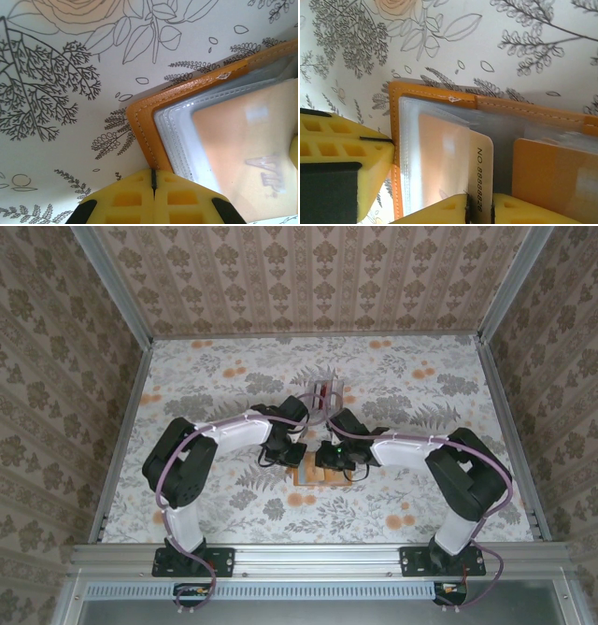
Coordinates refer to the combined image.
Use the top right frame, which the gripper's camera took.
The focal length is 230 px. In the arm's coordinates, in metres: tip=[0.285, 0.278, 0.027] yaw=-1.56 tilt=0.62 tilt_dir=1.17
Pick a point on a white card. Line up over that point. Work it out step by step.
White card: at (454, 152)
Spot straight below the gripper: (479, 204)
Offset right in the image ≈ -0.014 m
Offset up in the image ≈ 0.019 m
Image right, in the arm's axes = (cos(yaw), sin(yaw)) = (cos(-1.56), sin(-1.56)) = (0.011, -1.000)
Image up, in the arm's axes = (-sin(yaw), cos(yaw)) = (1.000, 0.011)
Move = offset right · image right + offset up · image up = -0.014 · (0.011, -1.000) + 0.019 · (1.000, 0.011) = (0.019, 0.014) m
Target = tip + move = (0.285, 0.278) + (0.019, 0.014) = (0.304, 0.292) m
Distance to move = √(0.019² + 0.014²) = 0.024 m
Lined up before moving (within 0.02 m)? 0.024 ≥ 0.02, so no
